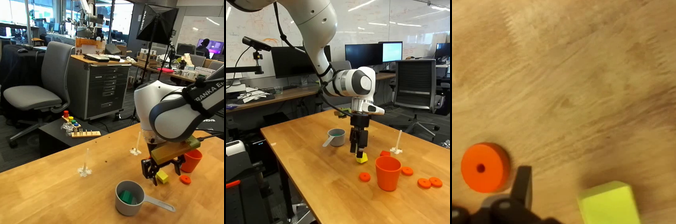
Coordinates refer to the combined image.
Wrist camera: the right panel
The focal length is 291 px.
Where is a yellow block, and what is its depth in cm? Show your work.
Pixel: (612, 217)
Edge pixels: (584, 222), (637, 208)
Apparent size = √((637 − 584)² + (222 − 208)²) = 55 px
Physical size ≈ 3.0 cm
Distance = focal length × physical size ÷ apparent size = 291 × 3.0 ÷ 55 = 15.9 cm
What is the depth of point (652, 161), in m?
0.180
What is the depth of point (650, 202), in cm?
18.2
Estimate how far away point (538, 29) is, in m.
0.199
